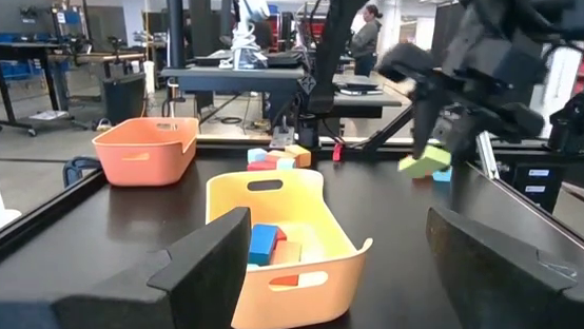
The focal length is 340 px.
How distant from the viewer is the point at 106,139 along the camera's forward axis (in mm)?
626

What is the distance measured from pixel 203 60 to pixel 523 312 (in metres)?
1.286

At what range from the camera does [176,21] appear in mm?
1082

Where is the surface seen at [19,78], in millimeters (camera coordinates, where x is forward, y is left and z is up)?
(3806, 2944, 931)

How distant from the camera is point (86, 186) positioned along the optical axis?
575 millimetres

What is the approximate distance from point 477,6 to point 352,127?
70.3cm

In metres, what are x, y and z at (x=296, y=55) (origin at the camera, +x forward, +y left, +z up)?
(1.157, -0.018, 0.371)

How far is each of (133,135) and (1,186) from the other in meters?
2.487

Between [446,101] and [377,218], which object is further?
[377,218]

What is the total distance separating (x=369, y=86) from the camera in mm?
1355

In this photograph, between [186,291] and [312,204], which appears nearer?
[186,291]

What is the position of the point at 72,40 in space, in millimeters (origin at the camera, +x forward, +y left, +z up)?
(3713, 2337, 1321)

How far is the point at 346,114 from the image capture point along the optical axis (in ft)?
3.651

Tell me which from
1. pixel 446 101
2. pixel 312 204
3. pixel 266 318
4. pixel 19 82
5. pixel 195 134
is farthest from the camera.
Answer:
pixel 19 82

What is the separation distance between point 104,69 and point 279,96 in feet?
12.428

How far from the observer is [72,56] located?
3.733 m

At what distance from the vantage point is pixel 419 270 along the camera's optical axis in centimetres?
38.7

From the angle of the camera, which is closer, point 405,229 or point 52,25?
point 405,229

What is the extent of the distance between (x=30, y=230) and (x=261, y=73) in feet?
2.477

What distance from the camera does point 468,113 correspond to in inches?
14.21

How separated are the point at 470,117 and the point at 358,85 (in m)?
1.045

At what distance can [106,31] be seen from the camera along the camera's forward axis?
13.865ft

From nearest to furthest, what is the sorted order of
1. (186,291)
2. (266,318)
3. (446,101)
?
(186,291) → (266,318) → (446,101)
